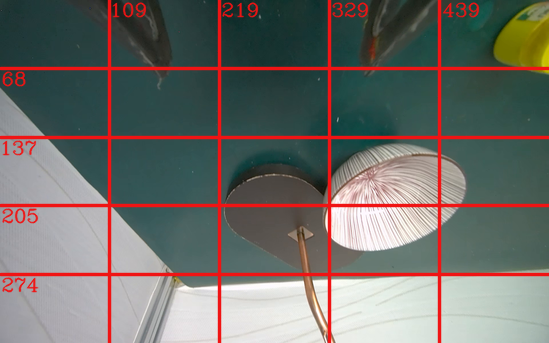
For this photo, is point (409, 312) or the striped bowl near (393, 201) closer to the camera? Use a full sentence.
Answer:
Comparing point (409, 312) with the striped bowl near (393, 201), the nearer to the camera is the striped bowl near (393, 201).
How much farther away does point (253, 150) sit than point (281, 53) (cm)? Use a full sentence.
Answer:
From the camera, point (253, 150) is more distant than point (281, 53) by 5.6 centimeters.
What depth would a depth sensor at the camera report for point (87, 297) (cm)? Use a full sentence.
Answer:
In this image, the depth of point (87, 297) is roughly 27.0 centimeters.
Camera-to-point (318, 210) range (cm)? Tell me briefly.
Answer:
Point (318, 210) has a depth from the camera of 23.7 centimeters.
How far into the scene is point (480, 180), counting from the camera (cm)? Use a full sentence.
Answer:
In this image, the depth of point (480, 180) is roughly 22.9 centimeters.
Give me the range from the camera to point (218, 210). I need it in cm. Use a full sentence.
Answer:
The estimated depth of point (218, 210) from the camera is 26.9 centimeters.
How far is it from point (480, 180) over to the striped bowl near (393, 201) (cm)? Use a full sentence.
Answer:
Point (480, 180) and the striped bowl near (393, 201) sit about 11.8 centimeters from each other.
